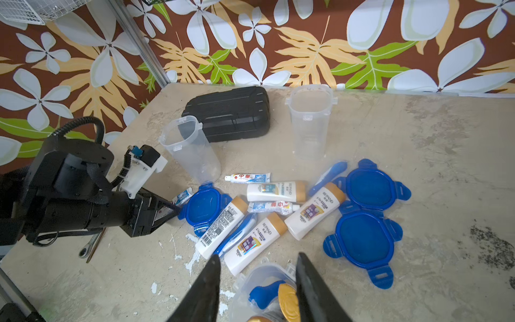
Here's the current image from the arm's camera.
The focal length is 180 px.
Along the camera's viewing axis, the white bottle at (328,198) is 33.3 centimeters out.
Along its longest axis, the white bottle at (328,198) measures 11.9 centimeters.
